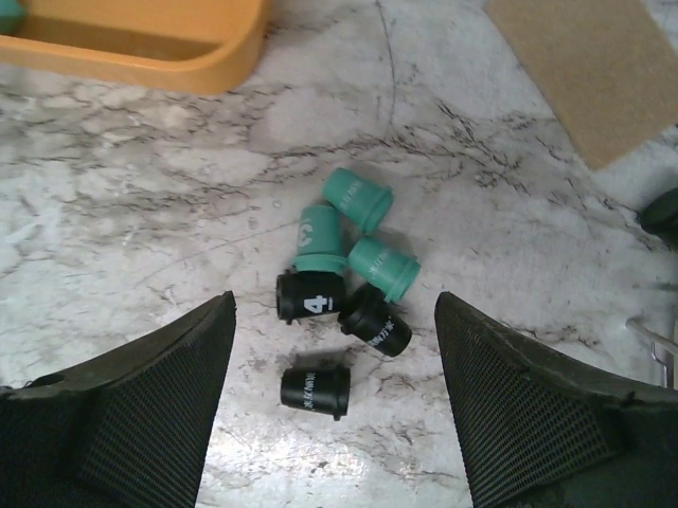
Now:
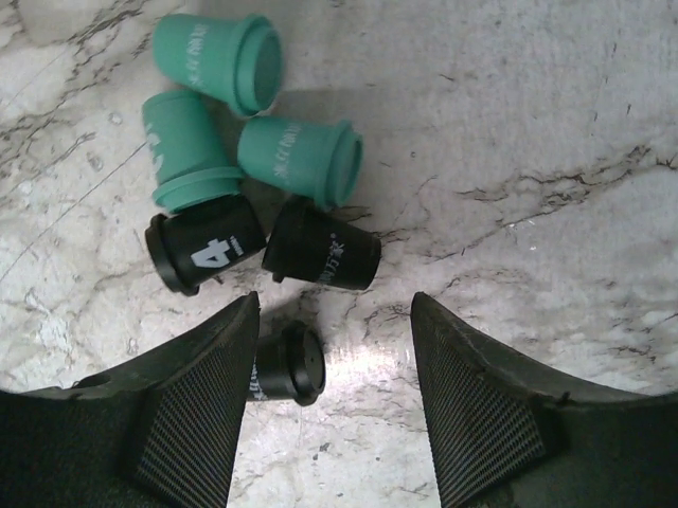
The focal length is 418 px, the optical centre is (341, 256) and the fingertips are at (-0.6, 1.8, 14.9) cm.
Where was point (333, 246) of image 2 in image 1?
[388, 323]
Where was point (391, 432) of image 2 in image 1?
[372, 467]
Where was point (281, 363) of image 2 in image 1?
[332, 387]
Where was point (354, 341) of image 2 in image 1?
[369, 392]
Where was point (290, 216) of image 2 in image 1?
[372, 297]
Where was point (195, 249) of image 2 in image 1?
[307, 297]
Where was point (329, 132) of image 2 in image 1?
[407, 260]
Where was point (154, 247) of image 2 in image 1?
[284, 287]
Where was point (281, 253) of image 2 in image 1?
[357, 317]
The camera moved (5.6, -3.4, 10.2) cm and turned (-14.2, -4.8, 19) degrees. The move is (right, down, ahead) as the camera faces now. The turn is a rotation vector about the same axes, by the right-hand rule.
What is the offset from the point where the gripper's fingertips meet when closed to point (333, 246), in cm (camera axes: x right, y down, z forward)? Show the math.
Match in image 1: (388, 323)
Lens distortion: small
With the camera's turn undone = (388, 323) rotated by (14.2, 4.8, -19) degrees = (426, 196)
Shift in x = 426 - 333 = 93 px
Pixels from centre = 426 - 341 = 85 px
Depth = (focal length * move right - pixels from centre * move ahead) / shift = (418 * 5.6 - 85 * 10.2) / 93 = (2340.8 - 867) / 93 = 1473.8 / 93 = 15.8 cm
Right of the camera = (x - centre x) * depth / focal length = (333 - 341) * 15.8 / 418 = -0.3 cm
Down from the camera = (y - centre y) * depth / focal length = (246 - 256) * 15.8 / 418 = -0.4 cm
Offset = (right, down, depth) - fingertips = (-0.3, -0.4, 15.8) - (-0.6, 1.8, 14.9) = (0.3, -2.2, 0.9) cm
Between the fingers? no
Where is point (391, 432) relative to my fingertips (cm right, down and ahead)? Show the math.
Match in image 1: (372, 467)
Lens distortion: small
With the camera's turn undone = (372, 467) rotated by (14.2, 4.8, -19) degrees = (450, 328)
Shift in y = 328 - 432 = -104 px
Pixels from centre = 328 - 256 = 72 px
Depth = (focal length * move down - pixels from centre * move ahead) / shift = (418 * (-3.4) - 72 * 10.2) / (-104) = (-1421.2 - 734.4) / (-104) = -2155.6 / (-104) = 20.7 cm
Right of the camera = (x - centre x) * depth / focal length = (391 - 341) * 20.7 / 418 = 2.5 cm
Down from the camera = (y - centre y) * depth / focal length = (432 - 256) * 20.7 / 418 = 8.7 cm
Offset = (right, down, depth) - fingertips = (2.5, 8.7, 20.7) - (-0.6, 1.8, 14.9) = (3.1, 6.9, 5.8) cm
Between the fingers? no
